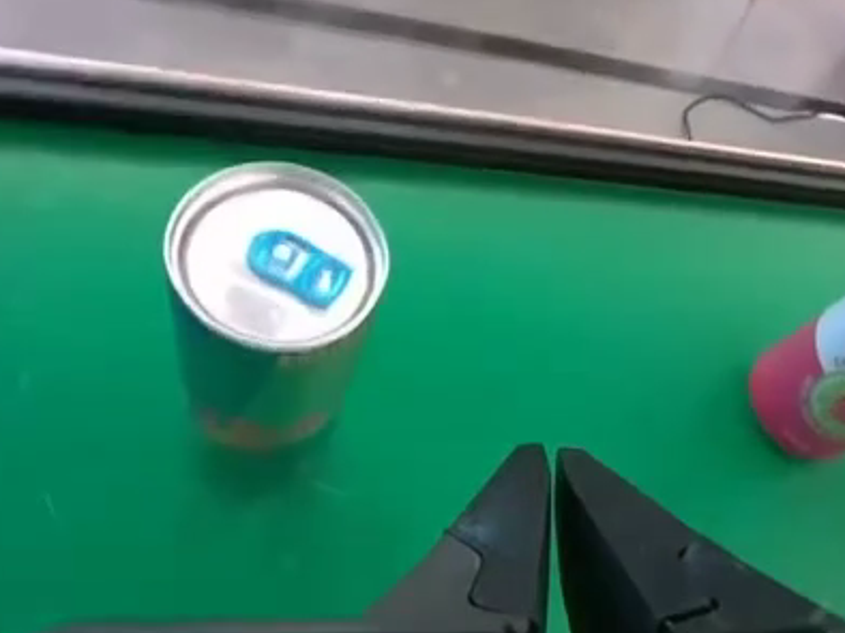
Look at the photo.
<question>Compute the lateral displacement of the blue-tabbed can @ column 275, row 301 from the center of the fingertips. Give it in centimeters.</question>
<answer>5.9 centimeters to the left</answer>
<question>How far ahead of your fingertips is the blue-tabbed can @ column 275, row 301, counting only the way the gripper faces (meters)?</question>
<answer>~0.057 meters</answer>
